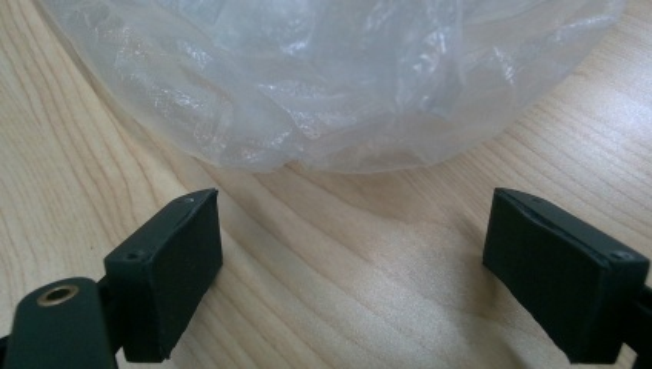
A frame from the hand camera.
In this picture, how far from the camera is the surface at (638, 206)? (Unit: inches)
4.3 in
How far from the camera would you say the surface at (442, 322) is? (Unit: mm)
92 mm
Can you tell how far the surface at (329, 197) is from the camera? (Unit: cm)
11.1 cm
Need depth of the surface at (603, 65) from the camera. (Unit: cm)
14.0 cm
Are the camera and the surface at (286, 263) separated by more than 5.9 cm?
Yes
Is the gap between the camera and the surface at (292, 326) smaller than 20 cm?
Yes
